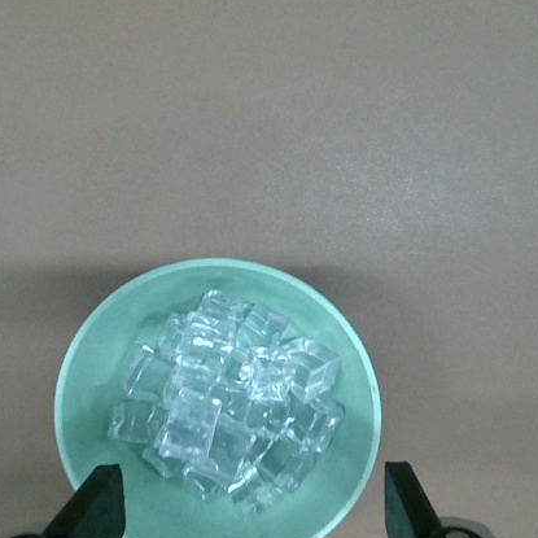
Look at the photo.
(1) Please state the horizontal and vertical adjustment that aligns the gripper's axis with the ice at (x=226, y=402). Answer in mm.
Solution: Roughly 17 millimeters left and 2 millimeters up.
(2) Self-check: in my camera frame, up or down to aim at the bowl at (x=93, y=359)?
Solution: Head up to aim at the bowl at (x=93, y=359).
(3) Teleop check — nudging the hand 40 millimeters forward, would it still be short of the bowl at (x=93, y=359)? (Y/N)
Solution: Y
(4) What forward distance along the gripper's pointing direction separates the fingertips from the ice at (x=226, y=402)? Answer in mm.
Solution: Looks like 70 millimeters.
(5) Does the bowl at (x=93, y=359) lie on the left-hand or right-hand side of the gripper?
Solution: Easy: left.
